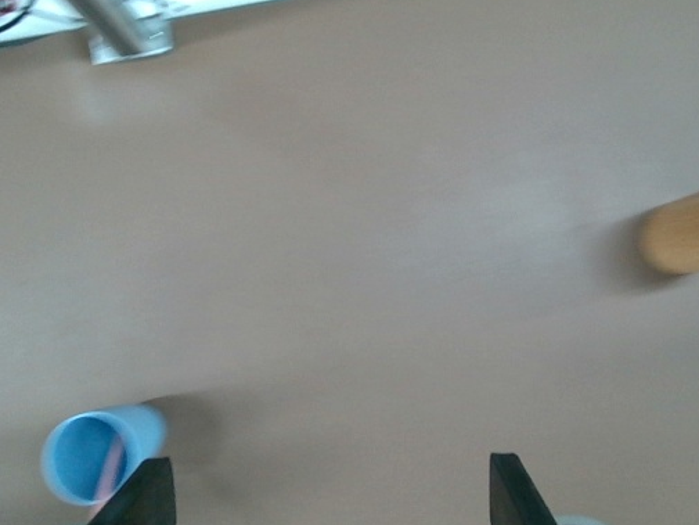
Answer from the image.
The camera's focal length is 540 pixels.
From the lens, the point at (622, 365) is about 55.2 cm away.
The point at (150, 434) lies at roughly 50.9 cm from the camera.
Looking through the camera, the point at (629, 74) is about 57.6 cm away.
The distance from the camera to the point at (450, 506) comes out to 54.7 cm.
